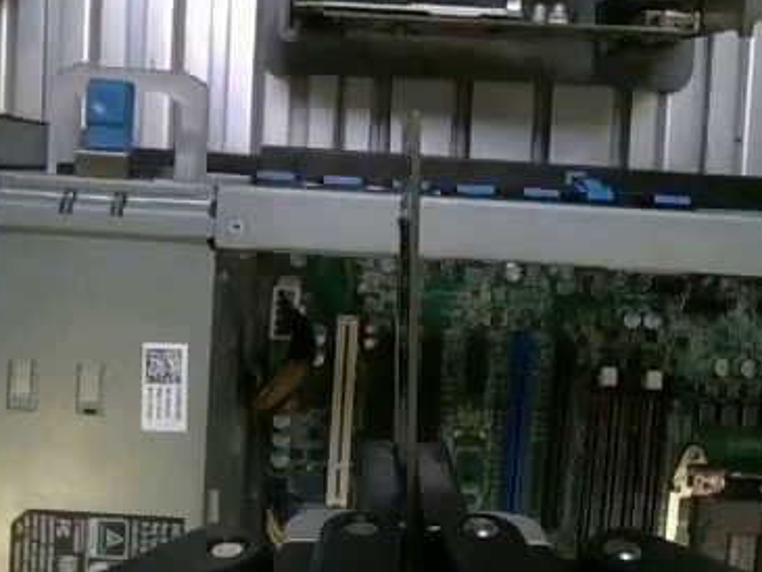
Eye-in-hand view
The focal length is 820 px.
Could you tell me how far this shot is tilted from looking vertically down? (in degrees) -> 9°
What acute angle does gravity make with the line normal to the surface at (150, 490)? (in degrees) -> 1°
